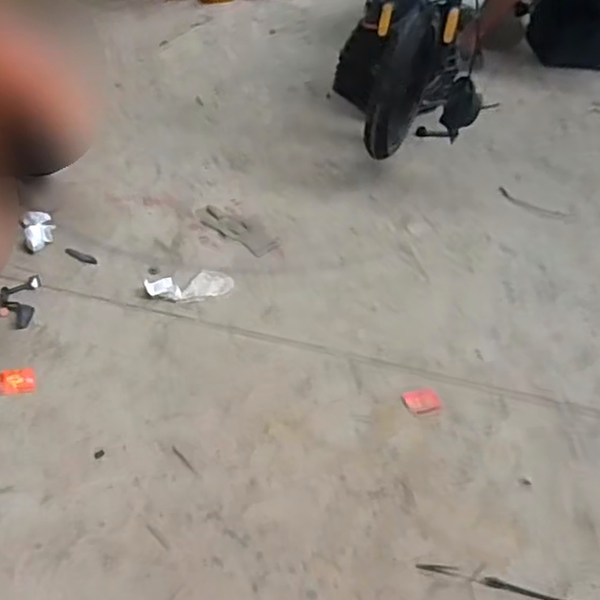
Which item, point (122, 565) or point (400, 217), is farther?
point (400, 217)

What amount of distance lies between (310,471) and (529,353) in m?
0.58

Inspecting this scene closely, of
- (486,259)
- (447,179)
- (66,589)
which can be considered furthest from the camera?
(447,179)

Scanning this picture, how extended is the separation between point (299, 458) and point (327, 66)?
4.821 ft

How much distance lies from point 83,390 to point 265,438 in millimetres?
358

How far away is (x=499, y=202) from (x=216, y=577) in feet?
4.22

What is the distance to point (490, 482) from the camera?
1197 mm

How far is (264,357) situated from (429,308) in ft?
1.34

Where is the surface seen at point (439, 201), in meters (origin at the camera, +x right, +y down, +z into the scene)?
(0.363, -0.259, 1.807)

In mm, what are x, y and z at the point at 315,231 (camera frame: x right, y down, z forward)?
(30, -166, 1619)

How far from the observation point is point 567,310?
5.049 feet

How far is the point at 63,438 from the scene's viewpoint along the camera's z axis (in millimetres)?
1091

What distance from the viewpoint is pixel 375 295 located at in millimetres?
1489

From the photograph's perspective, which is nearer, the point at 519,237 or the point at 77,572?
the point at 77,572

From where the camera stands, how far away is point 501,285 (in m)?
1.56

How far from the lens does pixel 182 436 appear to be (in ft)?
3.73

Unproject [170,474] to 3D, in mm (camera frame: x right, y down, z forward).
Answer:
(-231, 311, 1085)

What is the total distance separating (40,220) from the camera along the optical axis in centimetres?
144.7

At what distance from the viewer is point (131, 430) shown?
1.13 metres

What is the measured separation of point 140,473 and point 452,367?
68.0cm

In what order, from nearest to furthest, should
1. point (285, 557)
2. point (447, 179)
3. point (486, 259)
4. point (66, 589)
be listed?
point (66, 589) < point (285, 557) < point (486, 259) < point (447, 179)

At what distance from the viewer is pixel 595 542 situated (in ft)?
3.77

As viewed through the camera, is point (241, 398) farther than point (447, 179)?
No
